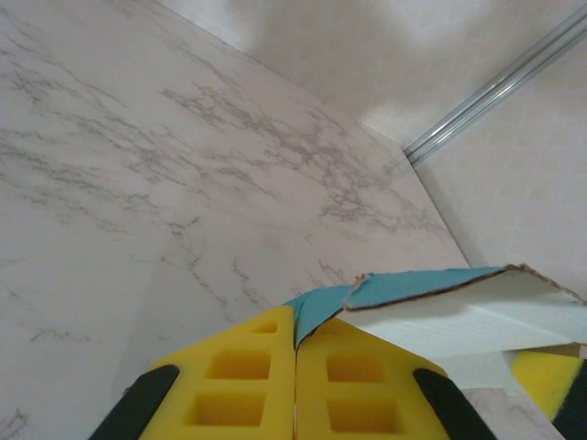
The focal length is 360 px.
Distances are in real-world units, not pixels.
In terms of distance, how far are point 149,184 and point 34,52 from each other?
125 millimetres

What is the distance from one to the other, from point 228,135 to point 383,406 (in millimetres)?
334

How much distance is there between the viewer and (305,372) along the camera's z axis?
63 millimetres

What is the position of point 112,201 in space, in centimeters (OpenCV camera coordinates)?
(-11.5, -1.1, 22.9)

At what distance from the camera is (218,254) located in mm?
263

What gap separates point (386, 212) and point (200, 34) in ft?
1.125

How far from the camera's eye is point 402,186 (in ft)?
2.096

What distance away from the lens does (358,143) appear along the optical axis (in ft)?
1.992

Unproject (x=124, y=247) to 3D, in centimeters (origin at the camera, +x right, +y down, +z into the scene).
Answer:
(-10.2, 1.7, 21.6)

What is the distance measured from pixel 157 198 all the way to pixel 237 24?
321 mm

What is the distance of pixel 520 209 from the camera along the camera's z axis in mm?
642

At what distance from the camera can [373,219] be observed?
47.9 centimetres

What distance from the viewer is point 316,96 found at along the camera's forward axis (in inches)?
23.78

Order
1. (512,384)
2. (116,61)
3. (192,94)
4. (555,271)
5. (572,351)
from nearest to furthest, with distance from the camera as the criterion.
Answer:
(572,351)
(512,384)
(116,61)
(192,94)
(555,271)

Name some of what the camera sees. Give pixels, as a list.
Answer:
- paper box [440,316]

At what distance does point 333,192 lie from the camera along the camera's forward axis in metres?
0.442

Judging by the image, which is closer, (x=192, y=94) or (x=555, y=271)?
(x=192, y=94)

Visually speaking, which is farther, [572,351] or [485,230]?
[485,230]
